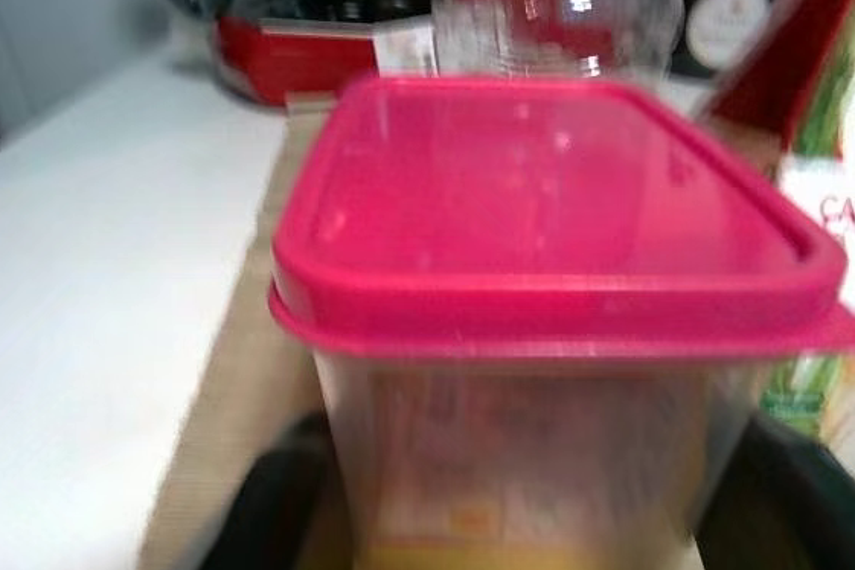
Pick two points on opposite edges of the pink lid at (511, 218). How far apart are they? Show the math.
Actual span ≈ 6.4 cm
Opposite edges: (282, 218), (806, 218)
Apparent span = 806 - 282 = 524 px
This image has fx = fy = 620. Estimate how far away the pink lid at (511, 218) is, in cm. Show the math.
Depth = focal length · actual span / apparent span = 620 · 6.4 / 524 = 7.6 cm
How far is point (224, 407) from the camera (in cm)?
14.3
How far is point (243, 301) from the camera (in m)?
0.179
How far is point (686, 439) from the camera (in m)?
0.077
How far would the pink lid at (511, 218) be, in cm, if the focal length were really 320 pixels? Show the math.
Depth = focal length · actual span / apparent span = 320 · 6.4 / 524 = 3.9 cm
